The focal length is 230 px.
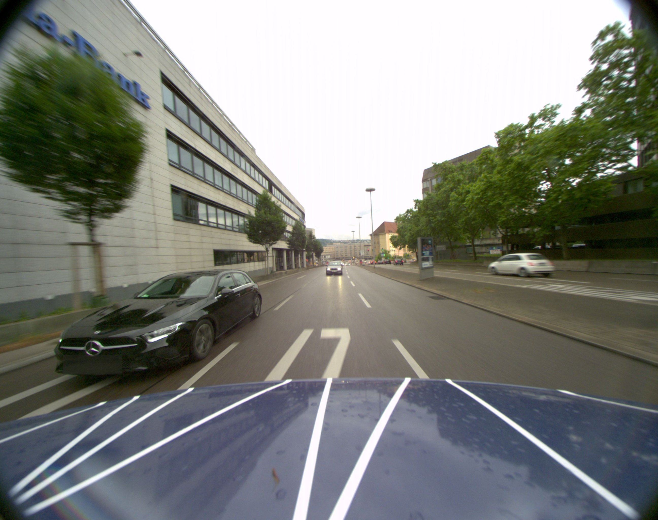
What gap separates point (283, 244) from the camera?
42397 mm

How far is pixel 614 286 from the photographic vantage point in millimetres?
10087

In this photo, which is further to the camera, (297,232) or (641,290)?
(297,232)

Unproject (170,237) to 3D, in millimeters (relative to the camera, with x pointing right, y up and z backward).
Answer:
(-10421, 1610, -15074)

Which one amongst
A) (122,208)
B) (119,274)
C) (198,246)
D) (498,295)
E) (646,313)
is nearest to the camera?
(646,313)

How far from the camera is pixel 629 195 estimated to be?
71.5 feet

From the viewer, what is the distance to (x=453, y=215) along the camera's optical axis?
120ft

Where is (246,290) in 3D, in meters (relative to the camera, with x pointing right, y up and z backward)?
(-2.22, -0.73, -6.11)

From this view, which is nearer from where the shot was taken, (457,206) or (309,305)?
(309,305)

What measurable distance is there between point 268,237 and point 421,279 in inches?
528

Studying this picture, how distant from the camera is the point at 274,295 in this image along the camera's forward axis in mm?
11517

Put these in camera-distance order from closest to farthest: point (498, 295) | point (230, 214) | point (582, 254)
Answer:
point (498, 295) < point (230, 214) < point (582, 254)

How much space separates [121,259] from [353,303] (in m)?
12.0

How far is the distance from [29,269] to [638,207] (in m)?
41.5

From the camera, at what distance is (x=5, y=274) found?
7.67 metres

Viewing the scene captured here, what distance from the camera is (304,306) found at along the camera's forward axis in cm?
839

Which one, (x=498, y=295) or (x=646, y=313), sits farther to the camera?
(x=498, y=295)

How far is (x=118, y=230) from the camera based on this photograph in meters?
11.6

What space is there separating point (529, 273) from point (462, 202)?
22.0m

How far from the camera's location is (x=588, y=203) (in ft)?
73.0

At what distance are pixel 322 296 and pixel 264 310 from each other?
334cm

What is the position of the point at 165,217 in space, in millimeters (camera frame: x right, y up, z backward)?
(-10526, 2883, -14758)

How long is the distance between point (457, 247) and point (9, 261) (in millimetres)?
63654
